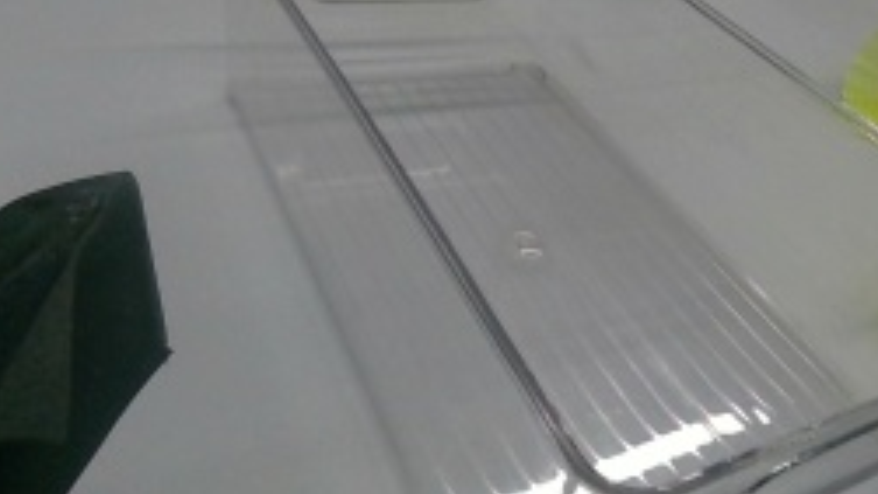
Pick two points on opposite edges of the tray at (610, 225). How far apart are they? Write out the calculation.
Real size ≈ 17.0 cm
Edge pixels: (335, 310), (818, 87)
Size in pixels = √((818 - 335)² + (310 - 87)²) = 532 px
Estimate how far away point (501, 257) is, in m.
0.270
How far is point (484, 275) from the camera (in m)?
0.260
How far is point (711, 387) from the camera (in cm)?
24.2
